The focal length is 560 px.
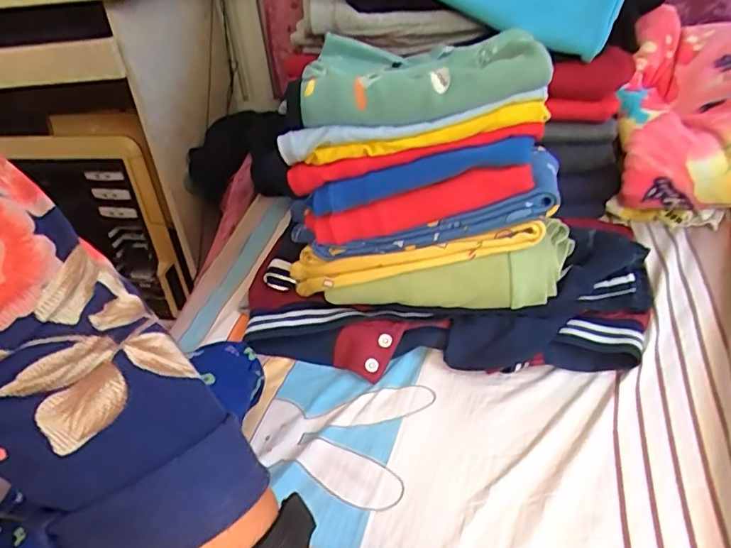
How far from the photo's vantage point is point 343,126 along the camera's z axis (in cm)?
55.2

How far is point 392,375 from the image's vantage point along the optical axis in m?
0.587

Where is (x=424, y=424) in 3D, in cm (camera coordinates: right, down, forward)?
(5.6, 14.3, 53.4)

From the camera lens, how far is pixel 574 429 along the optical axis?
0.515 metres

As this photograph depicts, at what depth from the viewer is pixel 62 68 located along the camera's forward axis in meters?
0.897

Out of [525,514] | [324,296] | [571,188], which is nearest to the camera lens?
[525,514]

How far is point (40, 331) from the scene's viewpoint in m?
0.223

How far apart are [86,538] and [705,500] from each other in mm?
444

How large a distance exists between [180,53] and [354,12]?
49.6 cm

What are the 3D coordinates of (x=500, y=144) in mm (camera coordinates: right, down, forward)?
(133, -127, 550)

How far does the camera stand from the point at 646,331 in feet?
1.898

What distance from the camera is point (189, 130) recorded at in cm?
108.9

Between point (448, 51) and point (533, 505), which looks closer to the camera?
point (533, 505)

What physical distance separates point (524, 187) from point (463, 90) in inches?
4.49

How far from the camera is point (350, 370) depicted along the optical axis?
0.594 metres

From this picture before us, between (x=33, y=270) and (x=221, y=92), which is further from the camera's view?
(x=221, y=92)

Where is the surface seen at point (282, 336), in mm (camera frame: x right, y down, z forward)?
(-95, 72, 641)

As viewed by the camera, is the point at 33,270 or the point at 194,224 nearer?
the point at 33,270

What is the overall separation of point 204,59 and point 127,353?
102.6cm

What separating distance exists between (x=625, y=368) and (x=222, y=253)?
23.25 inches

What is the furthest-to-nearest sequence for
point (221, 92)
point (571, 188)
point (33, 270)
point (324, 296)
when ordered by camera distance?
point (221, 92)
point (571, 188)
point (324, 296)
point (33, 270)

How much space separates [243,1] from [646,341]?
42.32 inches

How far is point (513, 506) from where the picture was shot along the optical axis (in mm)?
457
